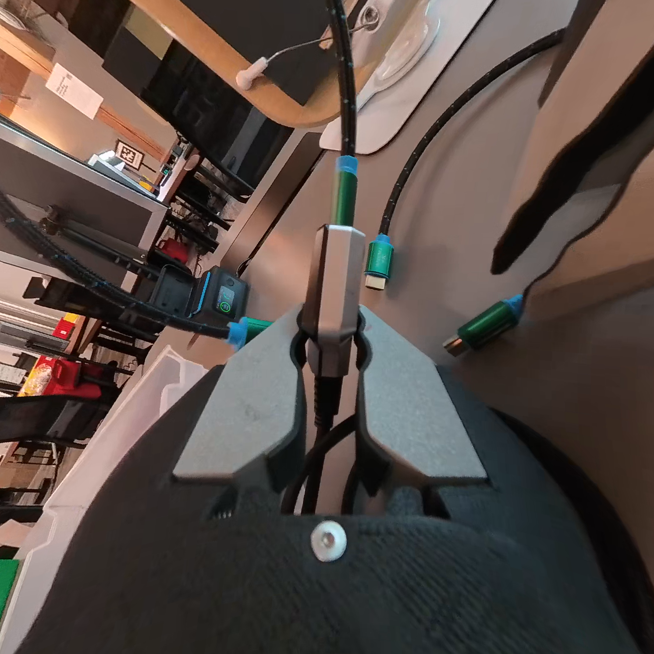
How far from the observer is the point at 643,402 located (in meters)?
0.107

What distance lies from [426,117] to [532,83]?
0.285 feet

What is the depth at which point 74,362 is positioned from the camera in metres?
2.104

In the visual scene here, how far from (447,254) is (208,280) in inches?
10.72

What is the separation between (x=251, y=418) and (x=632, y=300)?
0.512 feet

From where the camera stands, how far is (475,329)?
0.142m

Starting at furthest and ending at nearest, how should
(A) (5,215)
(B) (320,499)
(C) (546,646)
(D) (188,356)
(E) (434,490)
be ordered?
(D) (188,356), (B) (320,499), (A) (5,215), (E) (434,490), (C) (546,646)

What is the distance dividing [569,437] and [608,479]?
17 millimetres

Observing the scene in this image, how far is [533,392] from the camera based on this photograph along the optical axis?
13.1cm

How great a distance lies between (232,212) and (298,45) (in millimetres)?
3403

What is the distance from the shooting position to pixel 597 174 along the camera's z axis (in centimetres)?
11.4

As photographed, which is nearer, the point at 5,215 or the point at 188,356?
the point at 5,215

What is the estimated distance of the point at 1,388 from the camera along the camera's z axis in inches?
142.90

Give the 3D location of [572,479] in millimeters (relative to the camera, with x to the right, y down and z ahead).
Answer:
(92, 57, 108)

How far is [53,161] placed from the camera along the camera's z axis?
511 mm

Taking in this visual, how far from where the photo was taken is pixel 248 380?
0.289 ft

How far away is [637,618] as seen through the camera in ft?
0.283

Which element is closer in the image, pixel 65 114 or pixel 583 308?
pixel 583 308

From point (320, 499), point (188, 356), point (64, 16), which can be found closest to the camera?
point (320, 499)

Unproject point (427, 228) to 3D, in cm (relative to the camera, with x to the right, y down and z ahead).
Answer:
(7.3, -7.1, 21.5)

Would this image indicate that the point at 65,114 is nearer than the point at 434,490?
No

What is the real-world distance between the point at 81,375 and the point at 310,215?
94.23 inches

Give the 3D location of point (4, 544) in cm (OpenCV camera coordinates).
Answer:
(-300.0, 203.6, 275.9)
